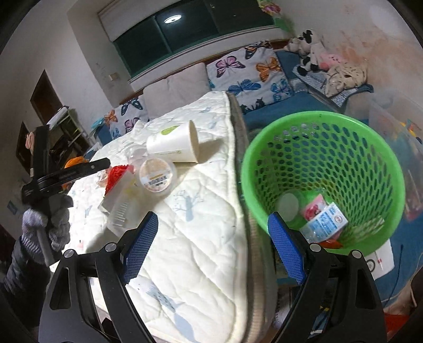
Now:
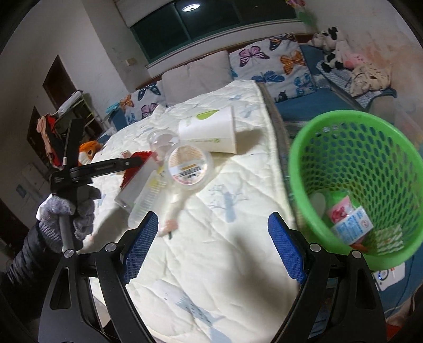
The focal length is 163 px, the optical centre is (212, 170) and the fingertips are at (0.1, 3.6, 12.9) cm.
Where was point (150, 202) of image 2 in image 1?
[125, 208]
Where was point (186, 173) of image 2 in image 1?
[154, 182]
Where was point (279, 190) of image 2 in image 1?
[232, 191]
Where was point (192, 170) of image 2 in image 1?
[160, 179]
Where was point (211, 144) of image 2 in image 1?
[174, 156]
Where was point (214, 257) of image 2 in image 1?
[176, 251]
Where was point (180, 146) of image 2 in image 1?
[148, 159]
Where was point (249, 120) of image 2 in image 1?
[214, 130]
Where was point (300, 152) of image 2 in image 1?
[255, 156]
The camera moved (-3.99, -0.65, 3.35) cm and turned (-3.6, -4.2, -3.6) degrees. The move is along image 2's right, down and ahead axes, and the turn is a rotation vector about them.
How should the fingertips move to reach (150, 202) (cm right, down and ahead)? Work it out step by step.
Same point in image 1: (125, 208)
Lens distortion: too large to triangulate
Depth ≈ 21.7 cm
Right of the camera ≈ -8.9 cm
Down from the camera ≈ 4.7 cm
From the fingertips = (right, down, depth) - fingertips = (-8.9, 4.7, 21.7) - (0.1, 3.6, 12.9) = (-9.0, 1.1, 8.8) cm
Between the fingers? no
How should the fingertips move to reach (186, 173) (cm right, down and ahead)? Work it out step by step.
Same point in image 1: (154, 182)
Lens distortion: too large to triangulate
Depth ≈ 23.1 cm
Right of the camera = (x - centre x) · depth / focal length = (186 - 212) · 23.1 / 163 = -3.7 cm
Down from the camera = (y - centre y) · depth / focal length = (173 - 170) · 23.1 / 163 = 0.4 cm
From the fingertips = (right, down, depth) - fingertips = (-3.7, 0.4, 23.1) - (0.1, 3.6, 12.9) = (-3.8, -3.2, 10.2) cm
Between the fingers? no
